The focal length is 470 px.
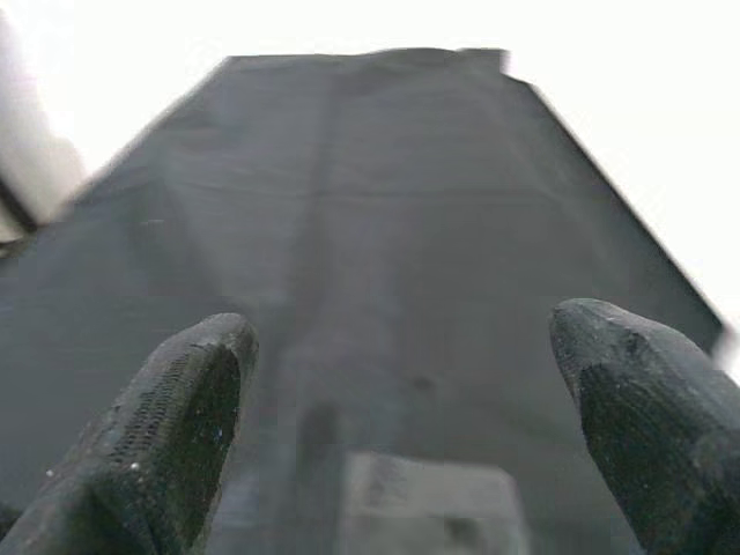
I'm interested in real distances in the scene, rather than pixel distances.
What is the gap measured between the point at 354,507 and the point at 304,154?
1.108ft

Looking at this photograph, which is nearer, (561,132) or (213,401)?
(213,401)

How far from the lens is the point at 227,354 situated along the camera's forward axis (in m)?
0.084

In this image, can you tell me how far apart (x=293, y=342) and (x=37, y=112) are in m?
0.830

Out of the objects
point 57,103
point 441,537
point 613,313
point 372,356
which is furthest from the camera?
point 57,103

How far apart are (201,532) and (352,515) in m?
0.127

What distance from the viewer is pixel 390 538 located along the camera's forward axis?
17.9 centimetres

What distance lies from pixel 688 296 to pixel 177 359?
0.304m

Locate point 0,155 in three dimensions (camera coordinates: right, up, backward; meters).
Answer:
(-0.624, 0.204, -0.784)

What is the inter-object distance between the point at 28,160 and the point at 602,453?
1016 millimetres

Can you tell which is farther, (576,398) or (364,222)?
(364,222)

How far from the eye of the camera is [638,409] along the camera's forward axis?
0.070 meters

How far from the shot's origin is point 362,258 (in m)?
0.323

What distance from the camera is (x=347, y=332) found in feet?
0.879

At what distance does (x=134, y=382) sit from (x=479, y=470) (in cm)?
16.5

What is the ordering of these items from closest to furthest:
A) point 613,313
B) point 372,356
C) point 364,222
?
point 613,313 → point 372,356 → point 364,222

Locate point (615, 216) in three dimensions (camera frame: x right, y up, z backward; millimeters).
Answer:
(185, 46, -358)

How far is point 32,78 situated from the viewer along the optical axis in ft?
2.538

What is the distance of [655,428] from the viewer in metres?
0.067

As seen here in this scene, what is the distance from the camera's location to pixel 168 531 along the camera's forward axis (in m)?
0.064

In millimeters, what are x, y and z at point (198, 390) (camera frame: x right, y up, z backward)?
(-27, -17, -72)

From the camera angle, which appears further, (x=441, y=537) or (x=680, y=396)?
(x=441, y=537)

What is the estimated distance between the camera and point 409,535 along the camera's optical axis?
0.180m
